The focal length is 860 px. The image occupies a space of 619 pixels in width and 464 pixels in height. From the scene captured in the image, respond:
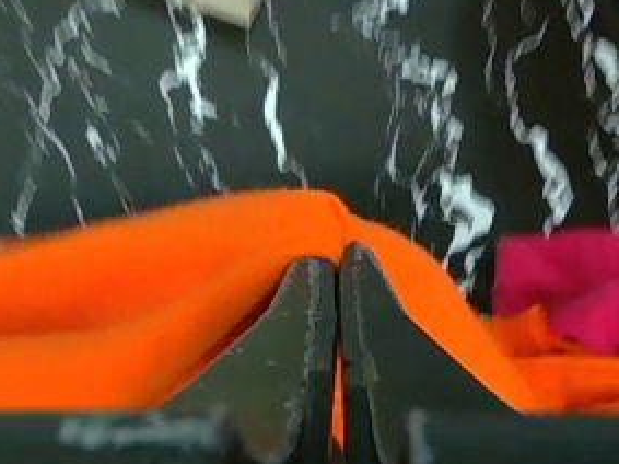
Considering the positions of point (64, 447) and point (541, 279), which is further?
point (541, 279)

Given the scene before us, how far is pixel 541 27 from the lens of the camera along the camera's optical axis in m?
0.489

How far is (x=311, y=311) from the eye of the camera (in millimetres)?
112

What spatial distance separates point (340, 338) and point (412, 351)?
0.012 metres

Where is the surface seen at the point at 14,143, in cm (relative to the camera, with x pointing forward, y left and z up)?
(43.6, 14.9, 4.5)

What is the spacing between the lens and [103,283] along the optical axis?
316mm

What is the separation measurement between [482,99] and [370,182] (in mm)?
83

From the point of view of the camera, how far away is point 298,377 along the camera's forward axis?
91 mm

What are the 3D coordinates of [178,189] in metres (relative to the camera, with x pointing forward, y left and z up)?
(0.438, 0.066, 0.022)

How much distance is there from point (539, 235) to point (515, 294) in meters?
0.053

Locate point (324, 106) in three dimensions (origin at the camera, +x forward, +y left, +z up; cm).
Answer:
(46.0, -0.9, 6.8)

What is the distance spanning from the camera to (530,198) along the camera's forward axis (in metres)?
0.455

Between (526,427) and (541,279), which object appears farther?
(541,279)

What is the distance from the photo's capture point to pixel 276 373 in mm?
92

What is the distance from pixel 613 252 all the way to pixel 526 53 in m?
0.134

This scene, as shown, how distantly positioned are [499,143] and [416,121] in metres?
0.047

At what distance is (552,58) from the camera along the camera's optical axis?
0.483 meters

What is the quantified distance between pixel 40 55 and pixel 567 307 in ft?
0.967

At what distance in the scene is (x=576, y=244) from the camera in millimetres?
421

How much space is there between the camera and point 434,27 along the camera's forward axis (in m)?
0.481
